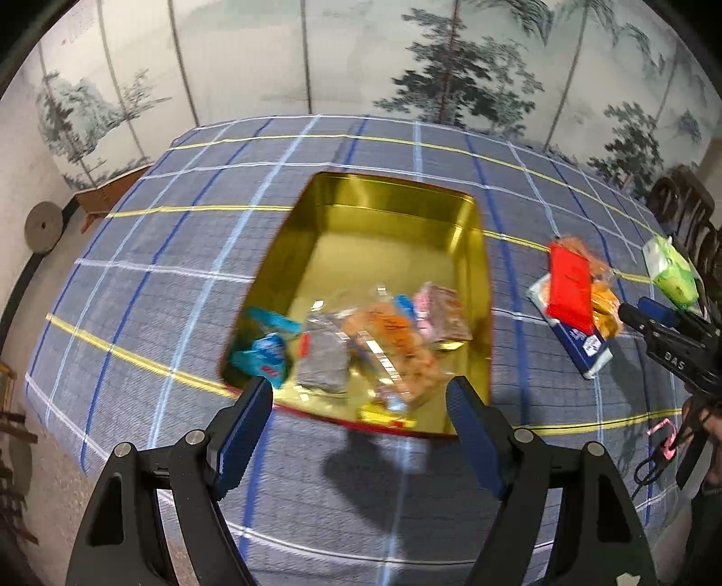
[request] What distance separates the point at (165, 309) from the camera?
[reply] ~0.237 m
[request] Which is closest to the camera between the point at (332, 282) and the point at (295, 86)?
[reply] the point at (332, 282)
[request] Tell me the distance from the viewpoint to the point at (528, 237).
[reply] ~0.298 m
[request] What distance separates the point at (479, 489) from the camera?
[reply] ~0.159 m
